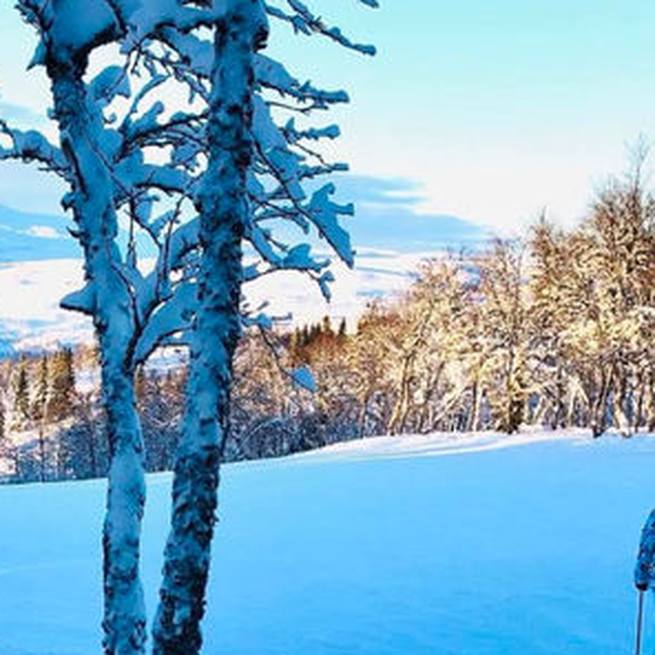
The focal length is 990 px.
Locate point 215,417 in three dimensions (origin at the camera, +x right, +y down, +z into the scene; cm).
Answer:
(-43, 35, 375)

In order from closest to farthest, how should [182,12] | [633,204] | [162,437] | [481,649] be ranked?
1. [182,12]
2. [481,649]
3. [633,204]
4. [162,437]

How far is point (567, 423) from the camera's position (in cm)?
5249

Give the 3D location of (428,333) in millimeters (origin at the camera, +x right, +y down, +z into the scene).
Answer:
(5283, 413, 54319)

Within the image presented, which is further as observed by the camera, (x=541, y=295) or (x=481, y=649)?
(x=541, y=295)

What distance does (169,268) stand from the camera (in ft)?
16.0

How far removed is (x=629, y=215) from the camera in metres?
39.9

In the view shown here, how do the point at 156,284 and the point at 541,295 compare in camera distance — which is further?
the point at 541,295

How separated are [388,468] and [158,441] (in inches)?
1527

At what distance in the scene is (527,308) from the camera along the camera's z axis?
151 ft

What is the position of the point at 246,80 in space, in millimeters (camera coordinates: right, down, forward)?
(-320, -934, 3883)

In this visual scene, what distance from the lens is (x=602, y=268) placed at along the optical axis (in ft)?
128

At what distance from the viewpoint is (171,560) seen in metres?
3.66

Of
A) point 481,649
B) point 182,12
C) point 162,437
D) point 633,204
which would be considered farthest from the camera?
point 162,437

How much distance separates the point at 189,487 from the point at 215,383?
16.2 inches

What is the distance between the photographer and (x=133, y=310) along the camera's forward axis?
482 cm

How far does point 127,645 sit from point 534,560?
518 inches

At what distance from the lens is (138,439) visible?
15.9ft

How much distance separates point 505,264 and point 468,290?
5.26 metres

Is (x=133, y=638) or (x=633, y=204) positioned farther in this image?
(x=633, y=204)

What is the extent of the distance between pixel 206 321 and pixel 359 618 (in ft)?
37.9

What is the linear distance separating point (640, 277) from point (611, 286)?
1.25m

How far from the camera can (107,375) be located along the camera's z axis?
15.9ft
